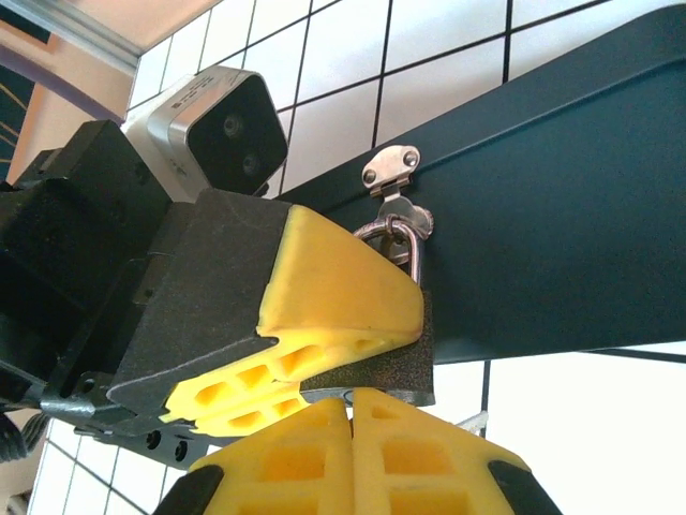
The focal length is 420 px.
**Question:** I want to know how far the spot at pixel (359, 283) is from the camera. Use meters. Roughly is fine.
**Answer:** Approx. 0.10 m

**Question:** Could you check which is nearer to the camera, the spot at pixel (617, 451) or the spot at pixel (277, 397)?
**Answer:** The spot at pixel (277, 397)

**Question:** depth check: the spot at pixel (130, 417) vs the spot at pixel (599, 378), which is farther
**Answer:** The spot at pixel (599, 378)

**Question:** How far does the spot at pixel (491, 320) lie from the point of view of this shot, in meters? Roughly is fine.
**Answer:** Approx. 0.11 m

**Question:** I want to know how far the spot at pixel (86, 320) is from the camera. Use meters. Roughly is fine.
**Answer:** Approx. 0.11 m

